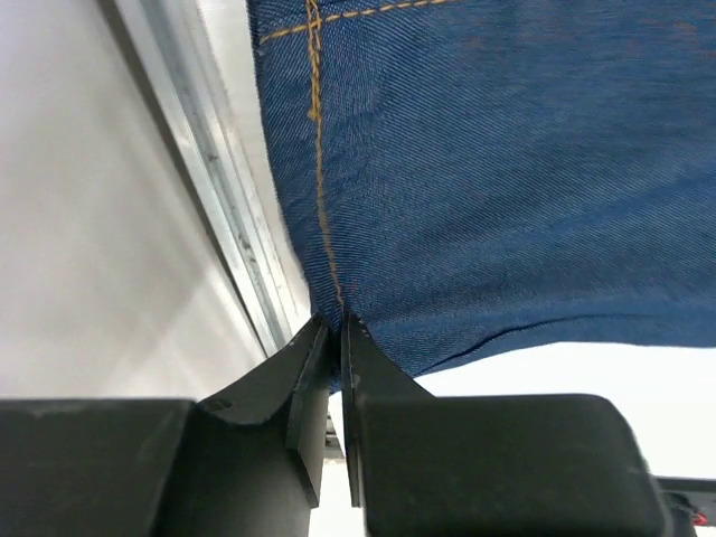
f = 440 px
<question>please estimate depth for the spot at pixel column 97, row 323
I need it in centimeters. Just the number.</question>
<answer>17.1</answer>
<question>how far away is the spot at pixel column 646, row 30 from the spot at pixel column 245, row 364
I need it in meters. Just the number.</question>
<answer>0.293</answer>
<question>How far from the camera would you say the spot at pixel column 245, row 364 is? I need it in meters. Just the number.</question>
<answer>0.326</answer>
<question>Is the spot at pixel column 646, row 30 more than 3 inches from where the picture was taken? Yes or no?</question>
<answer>Yes</answer>
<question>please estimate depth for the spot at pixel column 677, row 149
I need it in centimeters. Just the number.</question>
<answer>15.0</answer>
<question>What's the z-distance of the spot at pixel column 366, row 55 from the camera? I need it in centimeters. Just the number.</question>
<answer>13.2</answer>
